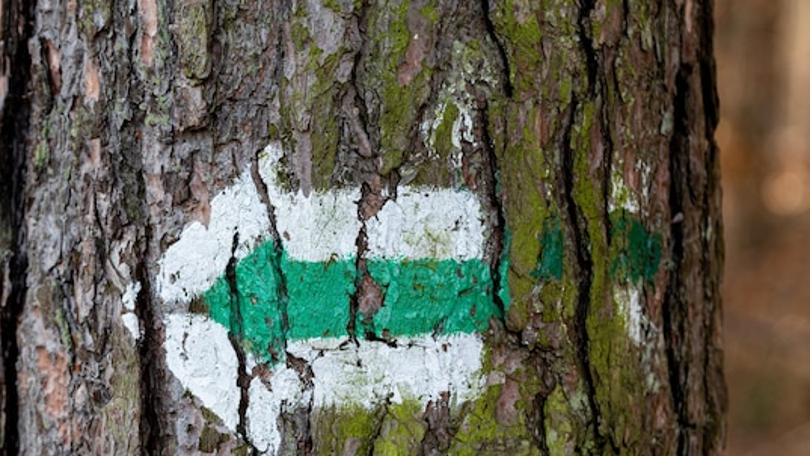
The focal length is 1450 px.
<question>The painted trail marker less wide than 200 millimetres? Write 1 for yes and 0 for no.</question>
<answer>1</answer>
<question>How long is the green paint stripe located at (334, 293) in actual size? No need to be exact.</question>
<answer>122 millimetres</answer>
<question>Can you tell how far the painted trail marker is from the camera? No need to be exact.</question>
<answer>619 millimetres</answer>
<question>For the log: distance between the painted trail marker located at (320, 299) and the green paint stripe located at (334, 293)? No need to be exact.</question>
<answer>6 millimetres</answer>
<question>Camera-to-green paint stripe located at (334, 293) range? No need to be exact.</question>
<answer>619 millimetres</answer>
